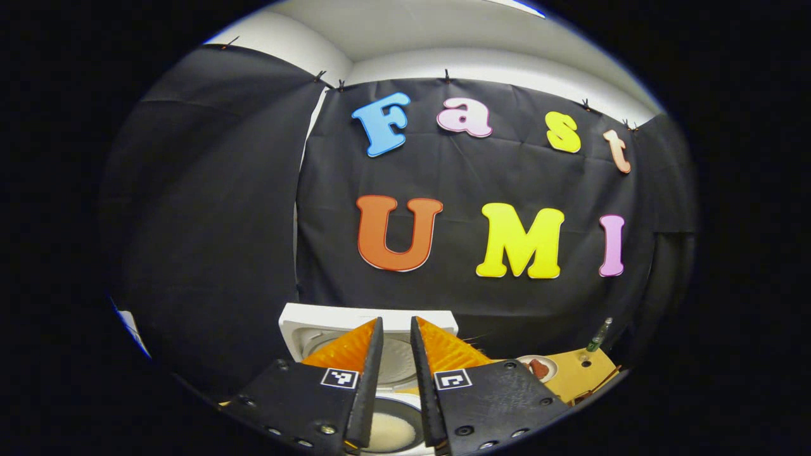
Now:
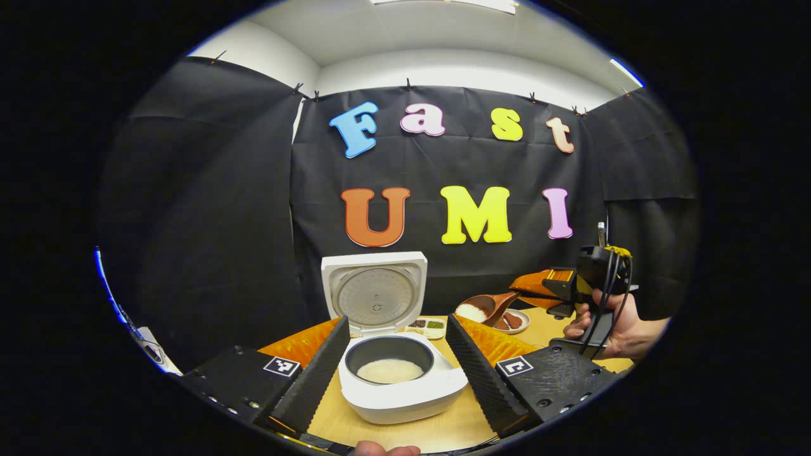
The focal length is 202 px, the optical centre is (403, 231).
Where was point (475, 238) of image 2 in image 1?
[517, 272]
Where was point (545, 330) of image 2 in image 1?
[570, 389]
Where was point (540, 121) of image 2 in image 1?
[597, 133]
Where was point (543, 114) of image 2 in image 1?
[599, 125]
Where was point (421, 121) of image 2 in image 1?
[462, 118]
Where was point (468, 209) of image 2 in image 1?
[514, 235]
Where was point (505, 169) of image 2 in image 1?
[561, 187]
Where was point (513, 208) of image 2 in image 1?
[566, 237]
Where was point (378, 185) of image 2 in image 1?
[404, 193]
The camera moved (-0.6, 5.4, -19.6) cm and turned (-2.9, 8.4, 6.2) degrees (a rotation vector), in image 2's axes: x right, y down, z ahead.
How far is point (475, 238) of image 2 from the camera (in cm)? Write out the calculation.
Match in image 1: (517, 272)
Lens distortion: too large to triangulate
Depth by eye ~ 89.0 cm
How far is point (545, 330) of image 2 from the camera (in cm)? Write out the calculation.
Match in image 1: (570, 389)
Lens distortion: too large to triangulate
Depth by eye ~ 52.9 cm
